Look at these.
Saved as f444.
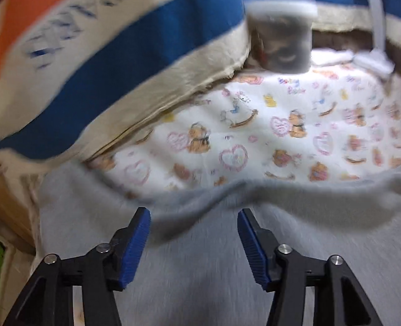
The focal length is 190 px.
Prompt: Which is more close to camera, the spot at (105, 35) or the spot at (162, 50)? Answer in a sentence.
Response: It's the spot at (105, 35).

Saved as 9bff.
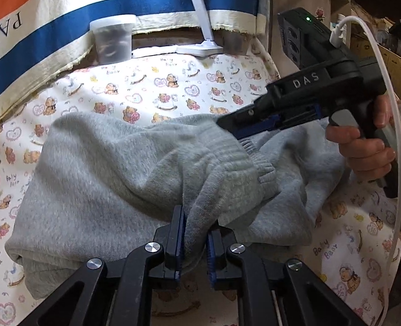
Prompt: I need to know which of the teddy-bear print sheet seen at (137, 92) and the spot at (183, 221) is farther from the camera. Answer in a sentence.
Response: The teddy-bear print sheet seen at (137, 92) is further.

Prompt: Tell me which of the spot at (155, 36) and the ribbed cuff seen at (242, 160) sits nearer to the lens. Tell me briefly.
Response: The ribbed cuff seen at (242, 160), it seems.

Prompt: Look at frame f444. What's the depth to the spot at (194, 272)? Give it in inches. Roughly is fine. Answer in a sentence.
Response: Its depth is about 9 inches.

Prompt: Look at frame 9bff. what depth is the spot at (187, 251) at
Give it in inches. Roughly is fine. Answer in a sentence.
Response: I'd say 4 inches.

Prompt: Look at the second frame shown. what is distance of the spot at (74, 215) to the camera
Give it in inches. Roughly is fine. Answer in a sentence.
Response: The spot at (74, 215) sits about 5 inches away.

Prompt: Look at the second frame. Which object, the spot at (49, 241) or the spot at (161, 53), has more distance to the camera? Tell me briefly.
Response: The spot at (161, 53), I'd say.

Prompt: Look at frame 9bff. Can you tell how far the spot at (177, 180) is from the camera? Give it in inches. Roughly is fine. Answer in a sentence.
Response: It's about 5 inches away.

